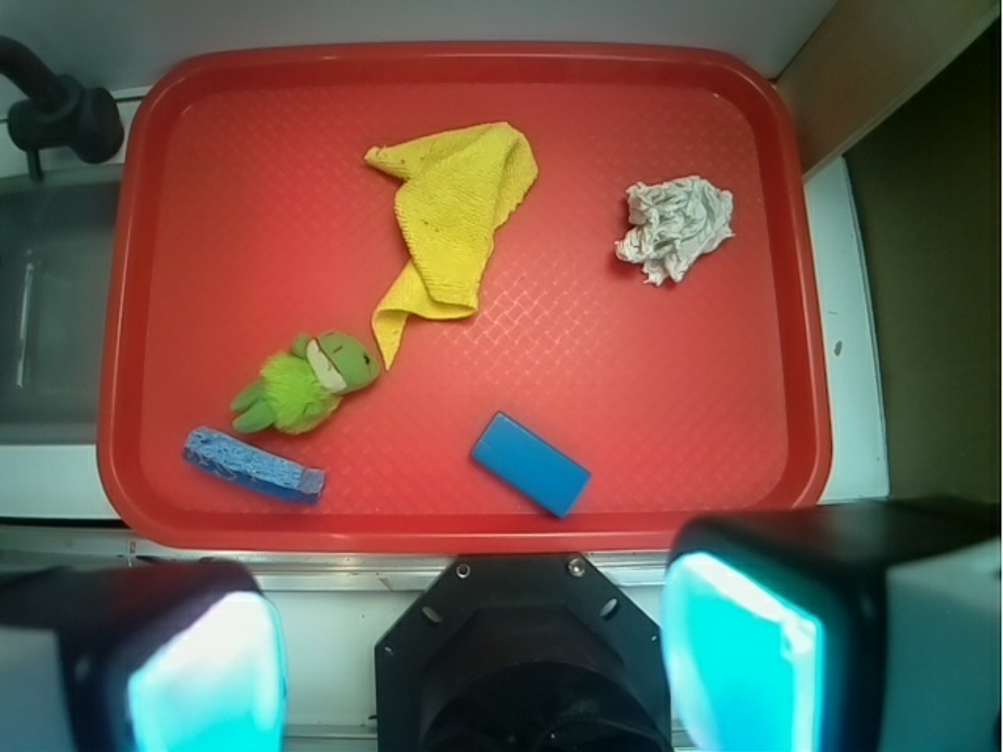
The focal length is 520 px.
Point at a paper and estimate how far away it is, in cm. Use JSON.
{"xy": [676, 231], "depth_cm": 28.9}
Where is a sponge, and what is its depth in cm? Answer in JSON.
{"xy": [251, 464], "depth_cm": 27.4}
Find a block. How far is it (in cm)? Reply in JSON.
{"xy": [530, 464], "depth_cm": 28.1}
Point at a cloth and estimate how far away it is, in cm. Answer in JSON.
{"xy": [452, 218], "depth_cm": 29.3}
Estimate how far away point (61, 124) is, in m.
0.279
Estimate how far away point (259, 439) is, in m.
0.291
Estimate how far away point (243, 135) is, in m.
0.313
